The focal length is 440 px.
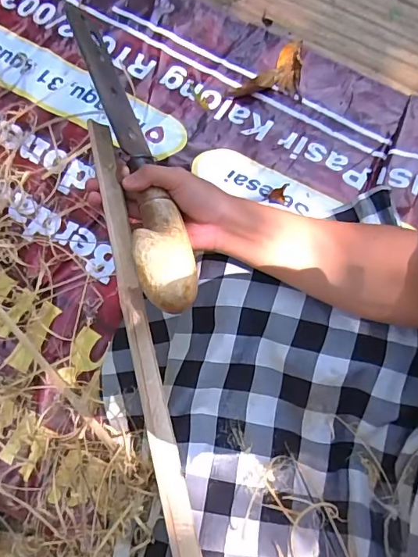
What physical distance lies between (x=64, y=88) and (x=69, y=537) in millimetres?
679

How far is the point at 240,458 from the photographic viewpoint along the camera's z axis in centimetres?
44.2

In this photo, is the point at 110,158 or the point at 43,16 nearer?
the point at 110,158

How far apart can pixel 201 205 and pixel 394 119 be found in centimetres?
48.6

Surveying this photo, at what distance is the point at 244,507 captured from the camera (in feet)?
1.400

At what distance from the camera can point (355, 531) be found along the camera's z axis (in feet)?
1.365

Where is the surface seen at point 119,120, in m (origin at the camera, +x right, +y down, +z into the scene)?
(-0.089, -0.158, 0.440)

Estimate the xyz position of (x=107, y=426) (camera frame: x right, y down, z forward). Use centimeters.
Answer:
(-13.6, 19.7, 59.8)

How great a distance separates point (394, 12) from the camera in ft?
2.632

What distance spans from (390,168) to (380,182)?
2.8 cm

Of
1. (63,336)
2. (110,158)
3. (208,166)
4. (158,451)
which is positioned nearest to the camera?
(158,451)

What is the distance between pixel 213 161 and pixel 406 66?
389 millimetres

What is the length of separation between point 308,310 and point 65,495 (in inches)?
16.03

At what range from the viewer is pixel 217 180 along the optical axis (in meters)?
0.692

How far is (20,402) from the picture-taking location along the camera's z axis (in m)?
0.614

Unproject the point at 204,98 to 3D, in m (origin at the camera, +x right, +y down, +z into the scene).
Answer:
(-0.008, -0.309, 0.752)

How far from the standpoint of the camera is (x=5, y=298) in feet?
2.114

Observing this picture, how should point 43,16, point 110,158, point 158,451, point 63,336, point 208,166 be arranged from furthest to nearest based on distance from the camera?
point 43,16 → point 208,166 → point 63,336 → point 110,158 → point 158,451

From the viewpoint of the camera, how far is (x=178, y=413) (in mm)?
443

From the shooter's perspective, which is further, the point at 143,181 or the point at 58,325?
the point at 58,325

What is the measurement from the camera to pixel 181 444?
1.413 ft

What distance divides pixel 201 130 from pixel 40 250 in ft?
1.052

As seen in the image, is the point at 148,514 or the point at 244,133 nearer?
the point at 148,514
